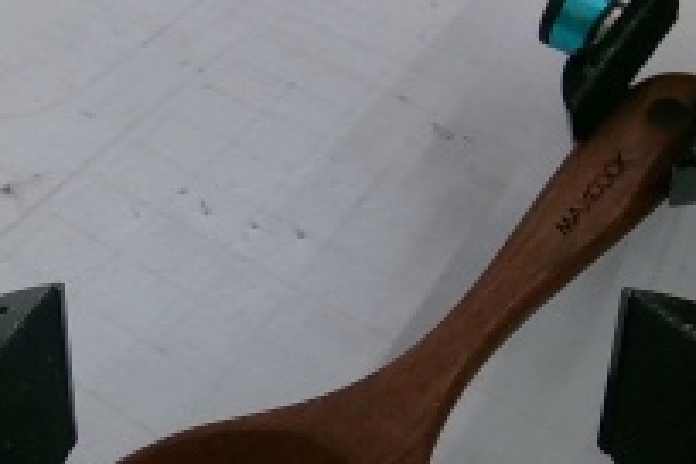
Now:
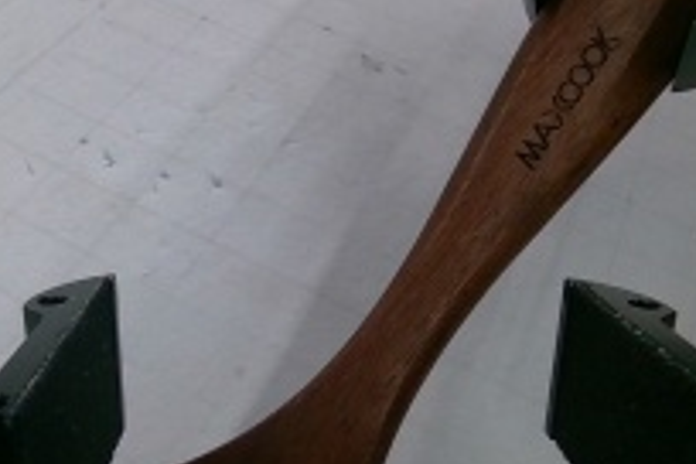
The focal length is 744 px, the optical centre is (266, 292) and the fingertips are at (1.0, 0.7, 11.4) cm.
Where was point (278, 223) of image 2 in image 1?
[354, 273]
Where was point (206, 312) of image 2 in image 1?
[288, 349]
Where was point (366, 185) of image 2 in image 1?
[434, 243]
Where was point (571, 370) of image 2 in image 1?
[630, 381]
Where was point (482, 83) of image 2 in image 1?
[542, 155]
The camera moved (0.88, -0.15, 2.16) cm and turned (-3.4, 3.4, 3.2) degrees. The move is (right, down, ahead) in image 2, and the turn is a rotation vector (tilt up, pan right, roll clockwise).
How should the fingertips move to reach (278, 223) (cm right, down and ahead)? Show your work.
Match in image 1: (354, 273)
Lens distortion: small
Without the rotation = (354, 273) rotated by (3.4, -3.4, -3.2) degrees = (307, 225)
Shift in x = 307 − 278 = 29 px
Pixels from centre = 307 − 266 = 41 px
Depth = (focal length × move right − pixels from centre × move ahead) / shift = (744 × 0.88 − 41 × 2.16) / 29 = (654.72 − 88.56) / 29 = 566.16 / 29 = 19.5 cm
Right of the camera = (x − centre x) × depth / focal length = (278 − 266) × 19.5 / 744 = 0.3 cm
Down from the camera = (y − centre y) × depth / focal length = (223 − 292) × 19.5 / 744 = -1.8 cm
Offset = (right, down, depth) − fingertips = (0.3, -1.8, 19.5) − (1.0, 0.7, 11.4) = (-0.7, -2.5, 8.1) cm
Would the fingertips close on that exact spot? no
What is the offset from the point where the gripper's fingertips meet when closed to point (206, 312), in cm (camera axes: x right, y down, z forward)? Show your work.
Match in image 1: (288, 349)
Lens distortion: small
Without the rotation = (288, 349) rotated by (3.4, -3.4, -3.2) degrees = (246, 305)
Shift in x = 246 − 206 = 40 px
Pixels from centre = 246 − 266 = -20 px
Depth = (focal length × move right − pixels from centre × move ahead) / shift = (744 × 0.88 − (-20) × 2.16) / 40 = (654.72 − (-43.2)) / 40 = 697.92 / 40 = 17.4 cm
Right of the camera = (x − centre x) × depth / focal length = (206 − 266) × 17.4 / 744 = -1.4 cm
Down from the camera = (y − centre y) × depth / focal length = (312 − 292) × 17.4 / 744 = 0.5 cm
Offset = (right, down, depth) − fingertips = (-1.4, 0.5, 17.4) − (1.0, 0.7, 11.4) = (-2.4, -0.2, 6.0) cm
Would the fingertips close on that exact spot? no
